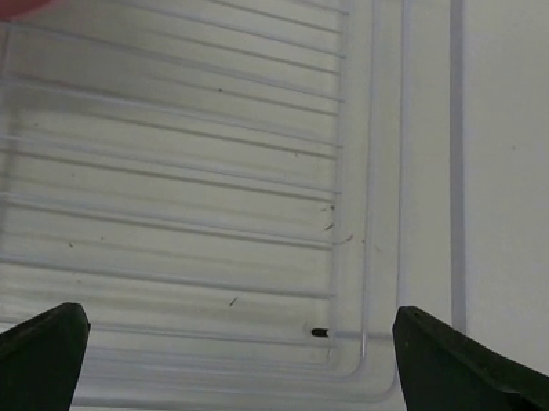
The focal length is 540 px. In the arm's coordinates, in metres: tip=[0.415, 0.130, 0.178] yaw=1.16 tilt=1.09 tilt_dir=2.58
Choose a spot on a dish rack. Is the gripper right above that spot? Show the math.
Dish rack: at (162, 152)
Where the gripper would land: (172, 336)
Error right in the image ≈ -0.009 m
Error up in the image ≈ 0.106 m
Image right, in the arm's axes = (cos(yaw), sin(yaw)) = (cos(1.16), sin(1.16)) = (0.399, 0.917)
Image up, in the arm's axes = (-sin(yaw), cos(yaw)) = (-0.917, 0.399)
Move = error right × image right + error up × image up = -0.009 × (0.399, 0.917) + 0.106 × (-0.917, 0.399) = (-0.101, 0.034) m
Target = tip + move = (0.415, 0.130) + (-0.101, 0.034) = (0.314, 0.164) m
Length of the move = √((-0.101)² + 0.034²) = 0.107 m
Lined up (within 0.02 m)? 0.107 ≥ 0.02, so no
